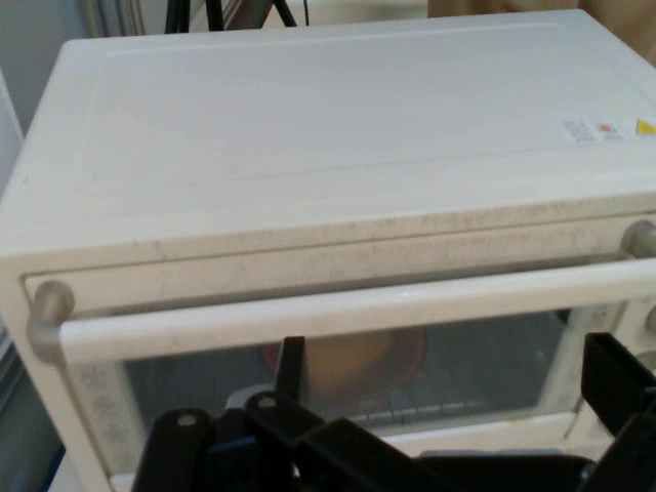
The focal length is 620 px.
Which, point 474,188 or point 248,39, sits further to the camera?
point 248,39

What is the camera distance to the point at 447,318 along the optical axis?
13.60 inches

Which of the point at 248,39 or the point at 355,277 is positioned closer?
the point at 355,277

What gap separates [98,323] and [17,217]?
0.312 feet

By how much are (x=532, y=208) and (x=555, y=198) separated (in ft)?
0.049

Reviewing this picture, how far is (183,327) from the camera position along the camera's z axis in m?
0.323

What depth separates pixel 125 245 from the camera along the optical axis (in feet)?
1.154

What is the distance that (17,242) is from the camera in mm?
346

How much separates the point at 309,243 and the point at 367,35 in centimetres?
30.4

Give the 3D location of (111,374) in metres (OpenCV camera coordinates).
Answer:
(-0.139, 0.083, 0.400)

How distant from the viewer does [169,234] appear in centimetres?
35.6

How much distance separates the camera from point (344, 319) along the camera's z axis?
0.336 meters

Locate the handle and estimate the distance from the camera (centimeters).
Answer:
(337, 314), 33.3 centimeters

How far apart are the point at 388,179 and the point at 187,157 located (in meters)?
0.138

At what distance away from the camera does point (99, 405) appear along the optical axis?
0.414 metres

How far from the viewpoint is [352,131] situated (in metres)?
0.450

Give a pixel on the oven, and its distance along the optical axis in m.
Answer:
[337,132], 0.449 m

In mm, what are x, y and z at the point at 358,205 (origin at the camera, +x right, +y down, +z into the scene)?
(18, -24, 379)
